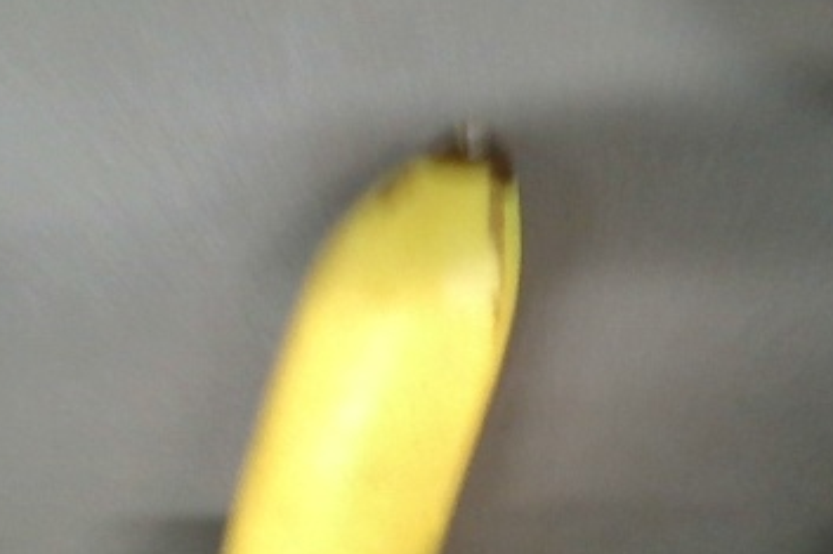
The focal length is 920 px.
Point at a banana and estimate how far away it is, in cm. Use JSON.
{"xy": [383, 378], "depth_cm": 14.9}
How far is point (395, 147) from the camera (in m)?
0.171
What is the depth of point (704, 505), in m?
0.174
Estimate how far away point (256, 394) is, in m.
0.183
